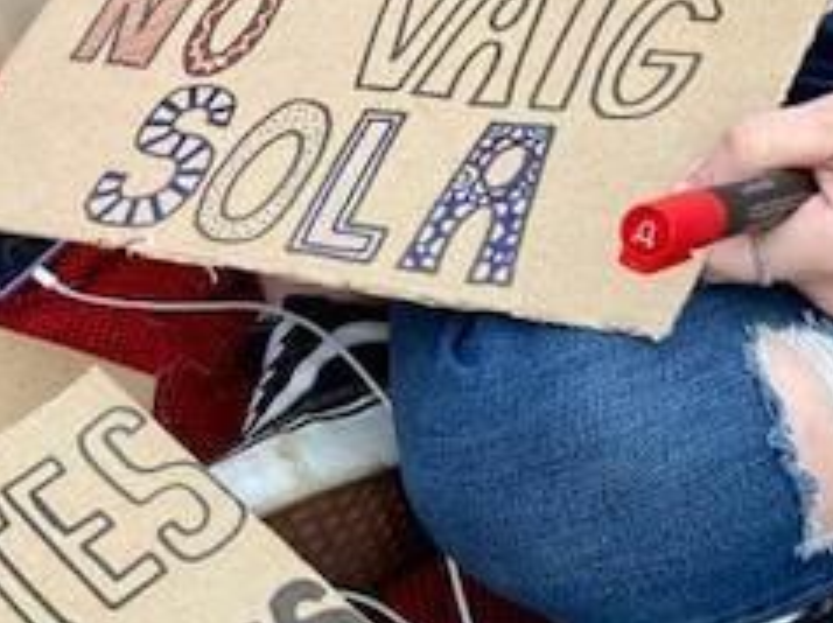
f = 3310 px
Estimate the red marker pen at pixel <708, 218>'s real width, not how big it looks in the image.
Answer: Approx. 0.02 meters
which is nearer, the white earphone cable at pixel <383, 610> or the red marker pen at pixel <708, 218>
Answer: The red marker pen
